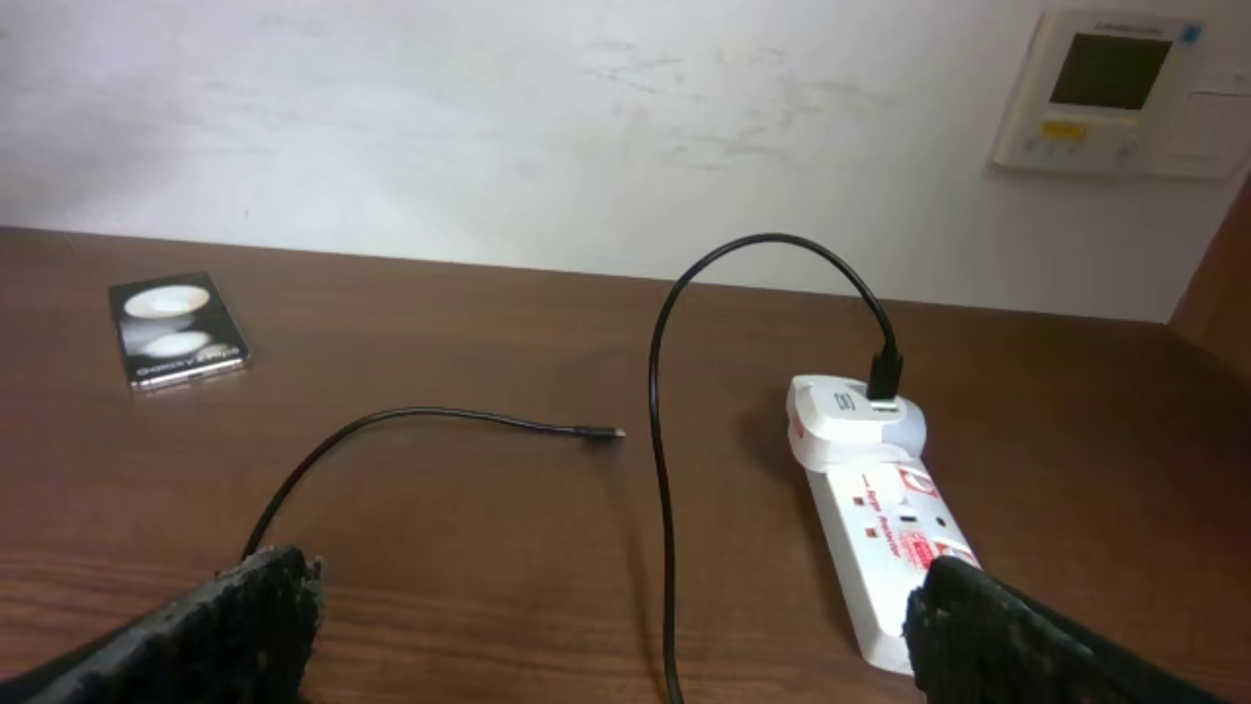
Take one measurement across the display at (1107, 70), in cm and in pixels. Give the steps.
True size ≈ 7.9 cm
Opposite edges: (1063, 67), (1158, 75)
Apparent size = √((1158 − 1063)² + (75 − 67)²) = 95 px
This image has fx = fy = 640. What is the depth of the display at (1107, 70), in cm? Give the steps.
Depth = focal length × true size ÷ apparent size = 640 × 7.9 ÷ 95 = 53.2 cm
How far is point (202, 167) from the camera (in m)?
0.579
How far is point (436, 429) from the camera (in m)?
0.397
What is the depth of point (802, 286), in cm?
62.8
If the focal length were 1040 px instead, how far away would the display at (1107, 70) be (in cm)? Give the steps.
Depth = focal length × true size ÷ apparent size = 1040 × 7.9 ÷ 95 = 86.5 cm
